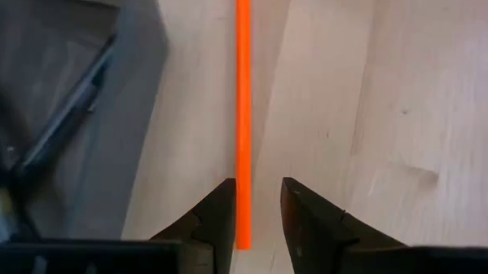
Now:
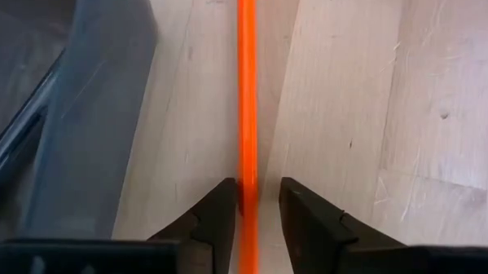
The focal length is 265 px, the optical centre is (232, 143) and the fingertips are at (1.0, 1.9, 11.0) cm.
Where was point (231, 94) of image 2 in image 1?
[230, 99]
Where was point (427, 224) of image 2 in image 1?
[389, 199]
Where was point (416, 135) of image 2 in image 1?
[381, 127]
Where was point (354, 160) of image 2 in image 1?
[330, 148]
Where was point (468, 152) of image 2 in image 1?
[424, 141]
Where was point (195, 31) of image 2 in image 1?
[201, 46]
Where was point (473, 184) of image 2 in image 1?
[427, 167]
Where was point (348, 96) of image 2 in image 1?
[324, 98]
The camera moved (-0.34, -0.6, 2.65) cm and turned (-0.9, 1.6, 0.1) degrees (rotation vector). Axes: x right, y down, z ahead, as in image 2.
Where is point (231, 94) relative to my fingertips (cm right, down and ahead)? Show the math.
Same point in image 1: (230, 99)
Lens distortion: small
With the camera's turn undone = (230, 99) rotated by (0.9, -1.6, -0.1) degrees = (222, 95)
Disparity in x = 222 - 231 = -9 px, too small to triangulate
Depth by eye: about 10.3 cm
Right of the camera = (x - centre x) * depth / focal length = (231 - 232) * 10.3 / 265 = 0.0 cm
Down from the camera = (y - centre y) * depth / focal length = (94 - 143) * 10.3 / 265 = -1.9 cm
From the fingertips = (right, down, depth) - fingertips = (0.0, -1.9, 10.3) - (1.0, 1.9, 11.0) = (-1.0, -3.8, -0.7) cm
Between the fingers? no
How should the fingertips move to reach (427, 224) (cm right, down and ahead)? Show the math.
Same point in image 1: (389, 199)
Lens distortion: small
With the camera's turn undone = (389, 199) rotated by (0.9, -1.6, -0.1) degrees = (379, 194)
Disparity in x = 379 - 427 = -48 px
Pixels from centre = 379 - 232 = 147 px
Depth = (focal length * move right - pixels from centre * move ahead) / disparity = (265 * (-0.34) - 147 * 2.65) / (-48) = (-90.1 - 389.55) / (-48) = -479.65 / (-48) = 10.0 cm
Right of the camera = (x - centre x) * depth / focal length = (427 - 232) * 10.0 / 265 = 7.4 cm
Down from the camera = (y - centre y) * depth / focal length = (224 - 143) * 10.0 / 265 = 3.1 cm
From the fingertips = (right, down, depth) - fingertips = (7.4, 3.1, 10.0) - (1.0, 1.9, 11.0) = (6.4, 1.2, -1.0) cm
Between the fingers? no
